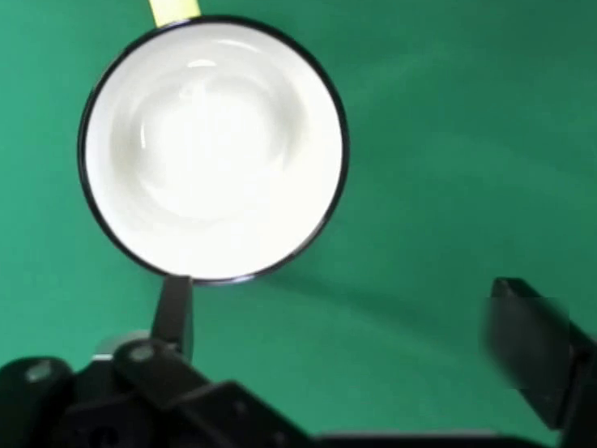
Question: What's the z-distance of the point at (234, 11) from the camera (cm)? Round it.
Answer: 28 cm

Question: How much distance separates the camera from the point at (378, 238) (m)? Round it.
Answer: 0.32 m

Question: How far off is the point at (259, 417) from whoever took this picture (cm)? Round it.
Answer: 9 cm

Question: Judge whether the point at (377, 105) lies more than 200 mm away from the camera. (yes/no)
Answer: Yes

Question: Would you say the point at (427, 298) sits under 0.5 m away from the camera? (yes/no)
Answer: Yes

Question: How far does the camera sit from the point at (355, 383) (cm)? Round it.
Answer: 34 cm

